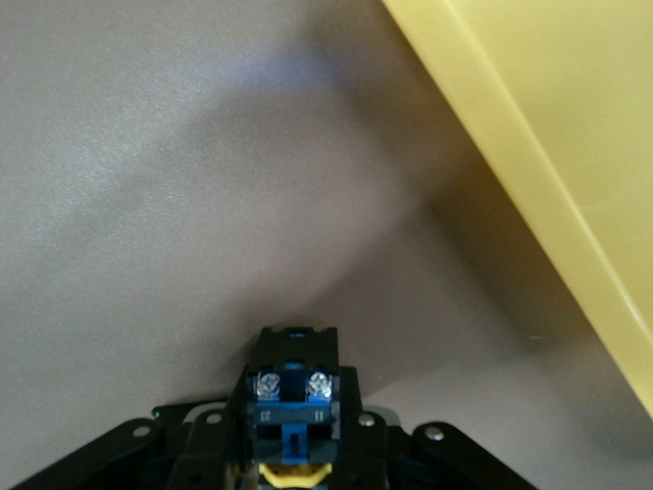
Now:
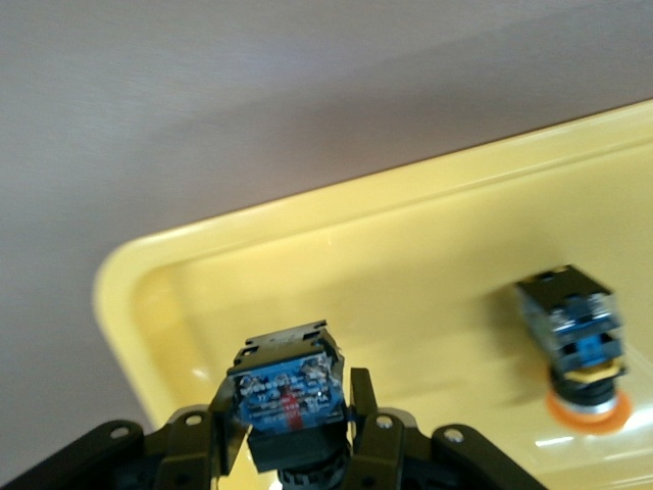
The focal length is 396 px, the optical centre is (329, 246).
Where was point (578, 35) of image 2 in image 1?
out of view
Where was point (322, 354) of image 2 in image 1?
moved
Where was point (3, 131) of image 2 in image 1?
out of view
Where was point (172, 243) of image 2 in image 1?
out of view
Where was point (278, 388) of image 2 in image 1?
moved
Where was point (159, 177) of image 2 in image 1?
out of view
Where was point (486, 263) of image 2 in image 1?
out of view
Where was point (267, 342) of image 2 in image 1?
moved
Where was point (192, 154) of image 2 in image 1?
out of view
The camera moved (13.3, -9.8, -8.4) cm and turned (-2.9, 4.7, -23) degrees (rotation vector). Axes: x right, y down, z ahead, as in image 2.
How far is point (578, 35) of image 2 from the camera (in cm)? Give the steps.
In image 1: out of view, so can't triangulate
Depth by eye ≈ 16.6 cm
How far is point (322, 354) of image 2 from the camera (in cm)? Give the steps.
In image 1: it moved, so can't triangulate
Depth by eye ≈ 12.6 cm
